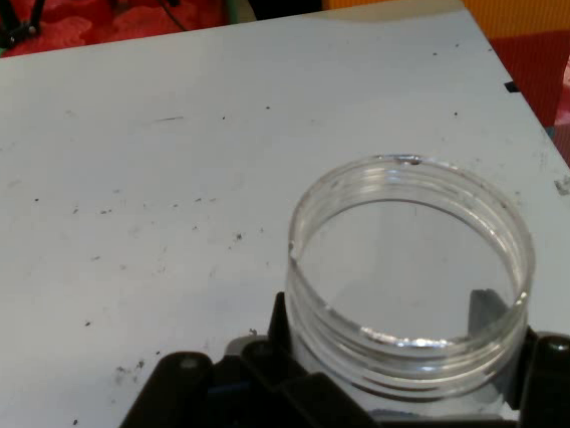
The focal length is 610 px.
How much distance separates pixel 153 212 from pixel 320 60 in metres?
0.238

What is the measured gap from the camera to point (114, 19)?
84.7cm

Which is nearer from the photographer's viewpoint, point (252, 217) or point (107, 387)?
point (107, 387)

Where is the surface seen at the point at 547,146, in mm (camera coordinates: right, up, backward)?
(194, 50, -459)

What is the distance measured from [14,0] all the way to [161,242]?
0.704 m

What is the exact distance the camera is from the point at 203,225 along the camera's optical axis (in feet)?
1.459

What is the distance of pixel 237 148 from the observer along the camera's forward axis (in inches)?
19.97

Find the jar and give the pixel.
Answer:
[410, 276]

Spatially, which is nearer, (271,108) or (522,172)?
(522,172)

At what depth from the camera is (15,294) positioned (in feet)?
1.370

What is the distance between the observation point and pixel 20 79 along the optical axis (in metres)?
0.639

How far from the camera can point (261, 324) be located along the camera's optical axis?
0.374 meters

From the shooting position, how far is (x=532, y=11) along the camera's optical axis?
0.729 meters

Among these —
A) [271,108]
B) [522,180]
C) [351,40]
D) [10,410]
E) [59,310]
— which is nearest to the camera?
[10,410]

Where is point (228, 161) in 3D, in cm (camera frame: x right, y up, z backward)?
(-4.6, 4.3, -49.6)

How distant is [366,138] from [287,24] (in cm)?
22.1

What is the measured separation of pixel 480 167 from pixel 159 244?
241 millimetres

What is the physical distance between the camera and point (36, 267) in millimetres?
434
